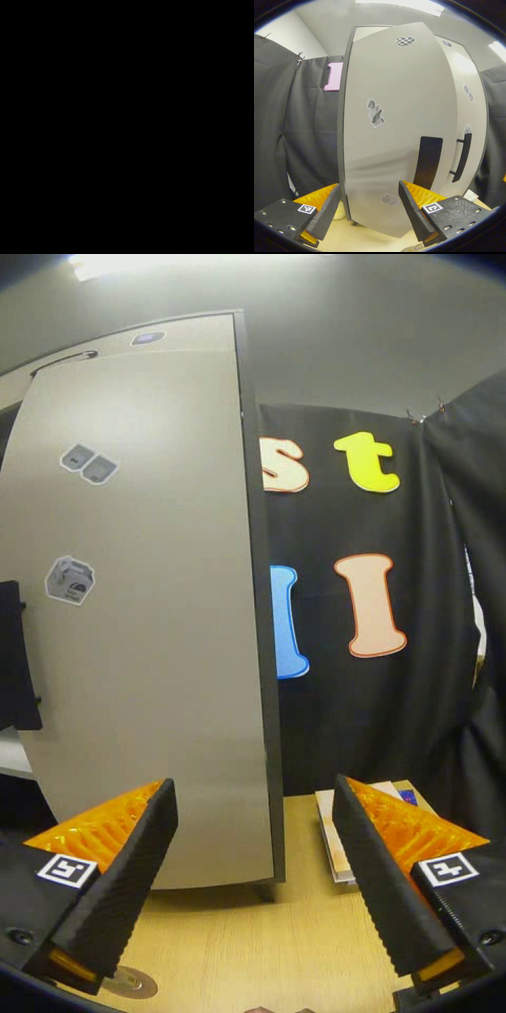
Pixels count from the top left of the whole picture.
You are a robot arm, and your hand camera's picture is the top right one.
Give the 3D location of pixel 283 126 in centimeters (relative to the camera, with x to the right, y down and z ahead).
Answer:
(-81.9, -0.2, 69.1)

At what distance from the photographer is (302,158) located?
0.720 m

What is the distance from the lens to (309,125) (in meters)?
0.761

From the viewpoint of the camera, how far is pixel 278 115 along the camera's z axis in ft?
2.030

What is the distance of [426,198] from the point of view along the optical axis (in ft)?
0.295

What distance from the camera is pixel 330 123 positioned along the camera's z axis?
80.2cm

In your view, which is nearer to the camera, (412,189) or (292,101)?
(412,189)

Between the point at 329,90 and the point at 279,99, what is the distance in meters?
0.459

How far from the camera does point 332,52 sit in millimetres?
1937

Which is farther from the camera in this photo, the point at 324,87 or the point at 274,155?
the point at 324,87

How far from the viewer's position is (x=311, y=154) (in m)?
0.747

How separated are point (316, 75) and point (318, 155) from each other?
0.806 m

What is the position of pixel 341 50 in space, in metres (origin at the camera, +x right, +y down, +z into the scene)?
(-0.824, -2.016, 1.948)

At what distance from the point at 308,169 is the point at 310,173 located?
0.051 meters

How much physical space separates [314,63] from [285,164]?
1099mm

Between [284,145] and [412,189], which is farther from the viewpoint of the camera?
[284,145]

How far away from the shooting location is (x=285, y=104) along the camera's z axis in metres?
0.681
